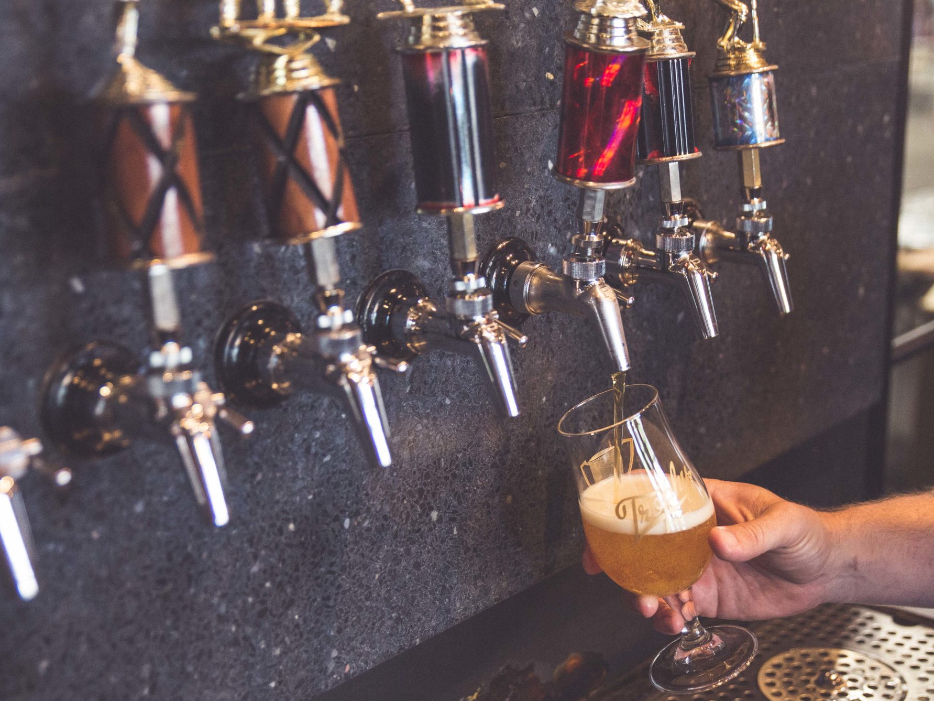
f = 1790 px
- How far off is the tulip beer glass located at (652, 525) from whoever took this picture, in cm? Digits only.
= 97.4
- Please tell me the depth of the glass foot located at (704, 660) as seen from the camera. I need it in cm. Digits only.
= 105.2
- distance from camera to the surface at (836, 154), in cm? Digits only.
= 126.3
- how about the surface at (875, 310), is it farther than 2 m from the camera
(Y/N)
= N
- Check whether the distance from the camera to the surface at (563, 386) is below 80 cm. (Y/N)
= N
